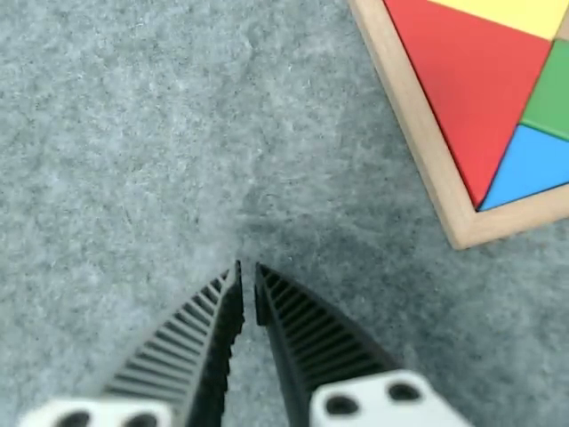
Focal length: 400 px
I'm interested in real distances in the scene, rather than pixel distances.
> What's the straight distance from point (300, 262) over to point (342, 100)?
Roughly 0.063 m.
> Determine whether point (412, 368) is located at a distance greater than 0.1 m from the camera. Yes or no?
Yes.
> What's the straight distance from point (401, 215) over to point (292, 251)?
Roughly 0.040 m.
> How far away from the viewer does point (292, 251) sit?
Roughly 0.143 m.
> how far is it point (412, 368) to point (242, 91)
Roughly 0.117 m.
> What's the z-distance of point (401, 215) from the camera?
Roughly 0.140 m.
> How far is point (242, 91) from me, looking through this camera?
Roughly 0.158 m.
